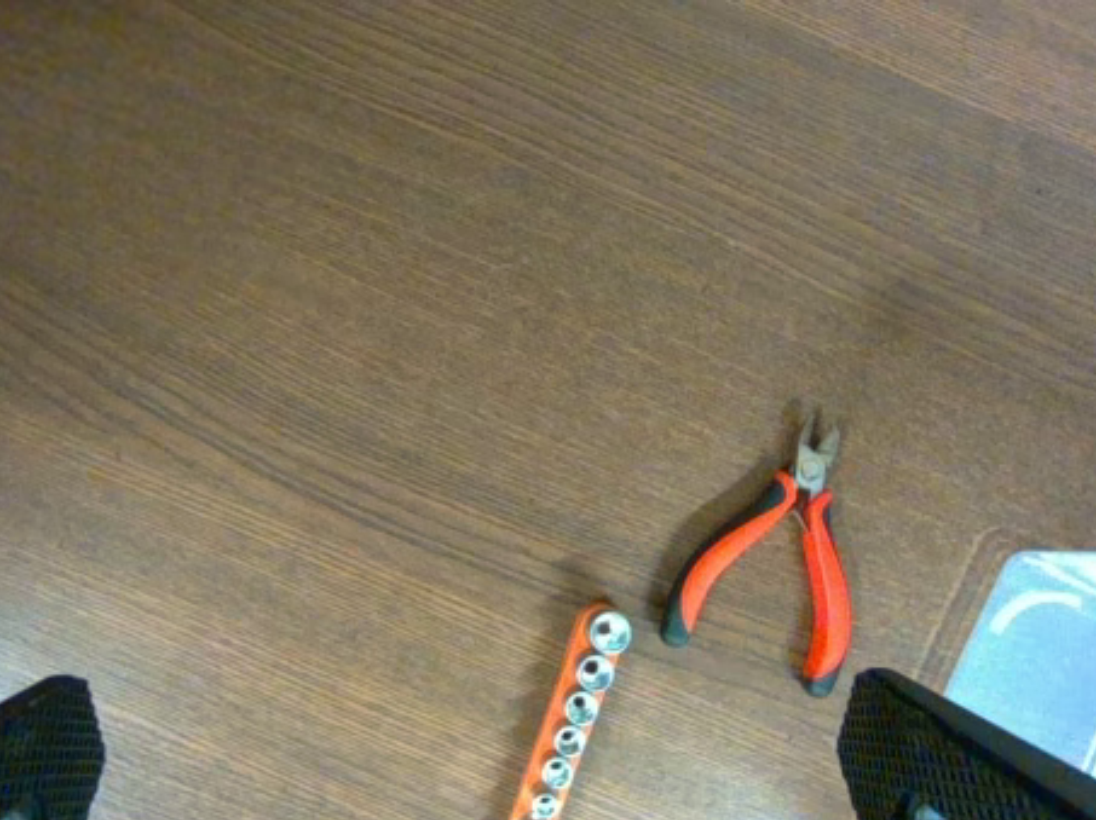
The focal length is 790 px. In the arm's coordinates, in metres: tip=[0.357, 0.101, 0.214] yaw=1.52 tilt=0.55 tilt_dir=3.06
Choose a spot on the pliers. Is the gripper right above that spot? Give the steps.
Pliers: pixel (799, 484)
Spot straight below the gripper: (460, 574)
Offset right in the image ≈ 0.136 m
Offset up in the image ≈ 0.038 m
Image right, in the arm's axes = (cos(yaw), sin(yaw)) = (cos(1.52), sin(1.52)) = (0.051, 0.999)
Image up, in the arm's axes = (-sin(yaw), cos(yaw)) = (-0.999, 0.051)
Move = offset right × image right + offset up × image up = 0.136 × (0.051, 0.999) + 0.038 × (-0.999, 0.051) = (-0.031, 0.138) m
New position = tip + move = (0.357, 0.101) + (-0.031, 0.138) = (0.326, 0.239) m
Length of the move = √((-0.031)² + 0.138²) = 0.141 m
Lined up (within 0.02 m)? 0.141 ≥ 0.02, so no
